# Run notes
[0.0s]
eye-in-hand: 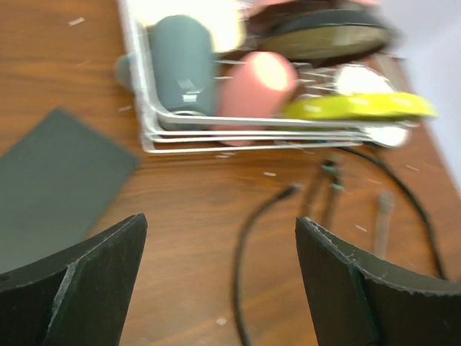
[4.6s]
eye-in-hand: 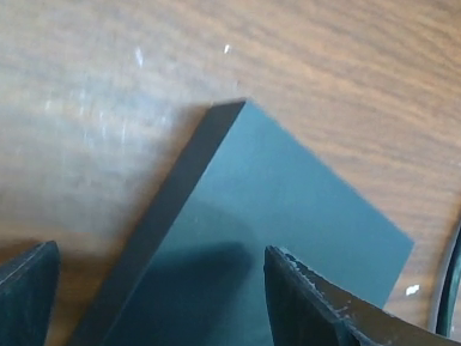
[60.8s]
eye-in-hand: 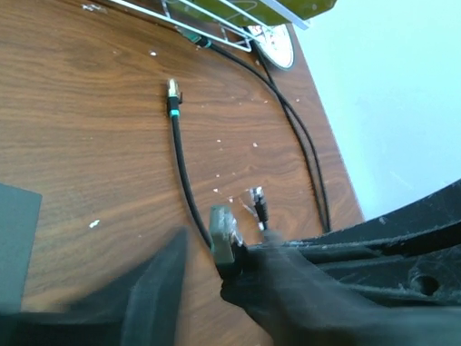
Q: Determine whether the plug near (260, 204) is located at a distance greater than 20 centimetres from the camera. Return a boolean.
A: True
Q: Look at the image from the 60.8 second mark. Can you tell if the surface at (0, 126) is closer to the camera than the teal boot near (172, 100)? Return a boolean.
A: True
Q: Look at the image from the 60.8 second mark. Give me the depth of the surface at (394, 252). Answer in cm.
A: It's roughly 14.7 centimetres from the lens.
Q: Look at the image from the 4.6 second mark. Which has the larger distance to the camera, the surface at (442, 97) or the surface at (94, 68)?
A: The surface at (442, 97) is further.
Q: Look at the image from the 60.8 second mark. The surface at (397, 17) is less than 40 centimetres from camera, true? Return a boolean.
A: False
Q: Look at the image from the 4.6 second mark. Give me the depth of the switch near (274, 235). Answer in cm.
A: Roughly 16.3 centimetres from the viewpoint.
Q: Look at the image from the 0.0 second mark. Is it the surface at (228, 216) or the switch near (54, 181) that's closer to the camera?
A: That's the switch near (54, 181).
